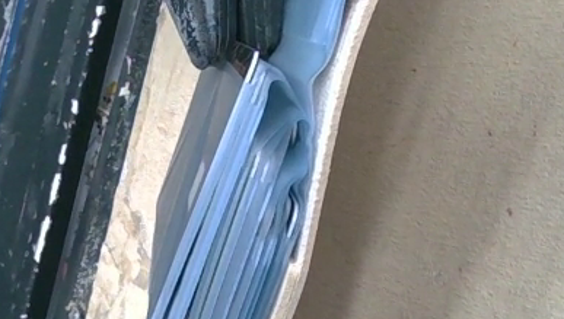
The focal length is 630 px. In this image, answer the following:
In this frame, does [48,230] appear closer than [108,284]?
No

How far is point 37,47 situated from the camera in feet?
0.926

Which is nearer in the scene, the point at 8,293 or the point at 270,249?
the point at 270,249

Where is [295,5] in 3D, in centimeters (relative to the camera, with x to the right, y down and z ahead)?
(0.2, -2.5, 10.8)

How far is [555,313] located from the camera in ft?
0.460

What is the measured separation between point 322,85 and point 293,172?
0.57 inches

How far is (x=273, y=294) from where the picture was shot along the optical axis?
10.5 centimetres

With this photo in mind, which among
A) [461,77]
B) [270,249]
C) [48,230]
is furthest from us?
[48,230]

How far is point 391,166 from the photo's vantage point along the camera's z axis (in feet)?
0.562

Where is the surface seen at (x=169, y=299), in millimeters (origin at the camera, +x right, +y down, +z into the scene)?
(-20, 25, 109)

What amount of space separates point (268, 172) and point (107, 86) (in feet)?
0.571

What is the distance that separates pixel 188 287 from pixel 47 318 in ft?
0.563

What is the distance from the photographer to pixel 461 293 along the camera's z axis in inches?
6.01

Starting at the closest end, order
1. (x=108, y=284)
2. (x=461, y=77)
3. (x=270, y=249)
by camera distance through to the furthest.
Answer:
(x=270, y=249)
(x=461, y=77)
(x=108, y=284)

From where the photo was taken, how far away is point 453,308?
153mm

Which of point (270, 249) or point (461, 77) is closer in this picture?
point (270, 249)

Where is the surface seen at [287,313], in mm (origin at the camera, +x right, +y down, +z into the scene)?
(1, 26, 106)

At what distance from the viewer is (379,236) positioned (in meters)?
0.169

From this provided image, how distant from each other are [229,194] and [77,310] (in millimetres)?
162

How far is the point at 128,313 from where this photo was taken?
0.218 metres

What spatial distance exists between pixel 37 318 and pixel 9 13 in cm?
14.7

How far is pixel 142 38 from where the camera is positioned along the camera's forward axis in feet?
0.817

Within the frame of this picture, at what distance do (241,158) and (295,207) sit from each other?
1.2 centimetres
